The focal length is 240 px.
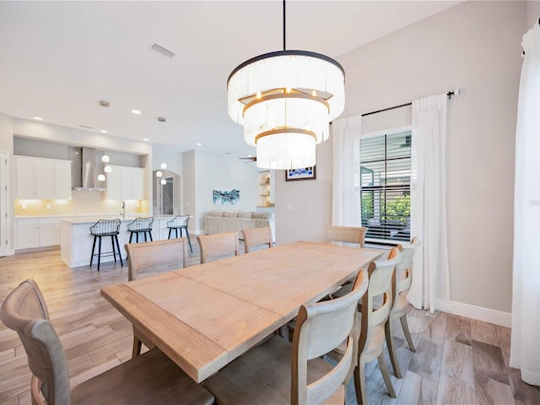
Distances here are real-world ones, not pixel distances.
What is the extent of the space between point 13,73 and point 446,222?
20.7ft

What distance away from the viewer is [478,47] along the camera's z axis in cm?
251

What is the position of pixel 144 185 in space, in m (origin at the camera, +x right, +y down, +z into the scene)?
(-4.29, -0.57, 7.88)

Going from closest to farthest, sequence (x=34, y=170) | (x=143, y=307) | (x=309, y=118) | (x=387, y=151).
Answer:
(x=143, y=307), (x=309, y=118), (x=387, y=151), (x=34, y=170)

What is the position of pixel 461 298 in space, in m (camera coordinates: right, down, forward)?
(2.03, 1.03, 2.62)

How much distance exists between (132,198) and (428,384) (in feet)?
27.2

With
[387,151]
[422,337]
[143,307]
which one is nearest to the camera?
[143,307]

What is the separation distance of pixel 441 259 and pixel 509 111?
1.58m

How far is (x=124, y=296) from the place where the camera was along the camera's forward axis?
1.13m

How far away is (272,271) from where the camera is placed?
1.55 metres

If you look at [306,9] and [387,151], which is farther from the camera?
[387,151]

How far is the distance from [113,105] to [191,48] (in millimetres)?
2731

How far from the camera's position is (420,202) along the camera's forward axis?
275 cm

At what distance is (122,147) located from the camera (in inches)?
282

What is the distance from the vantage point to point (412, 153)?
9.28 ft

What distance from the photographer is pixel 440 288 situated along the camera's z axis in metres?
2.73

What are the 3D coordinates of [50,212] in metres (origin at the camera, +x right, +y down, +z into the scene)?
(-6.20, 0.28, 6.38)

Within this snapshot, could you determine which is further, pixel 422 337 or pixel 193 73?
pixel 193 73

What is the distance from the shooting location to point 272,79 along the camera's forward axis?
1405mm

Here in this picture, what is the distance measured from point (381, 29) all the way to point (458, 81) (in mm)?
1090

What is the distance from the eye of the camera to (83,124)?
5.83m

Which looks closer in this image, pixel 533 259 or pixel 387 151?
pixel 533 259

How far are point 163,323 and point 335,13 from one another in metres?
3.24
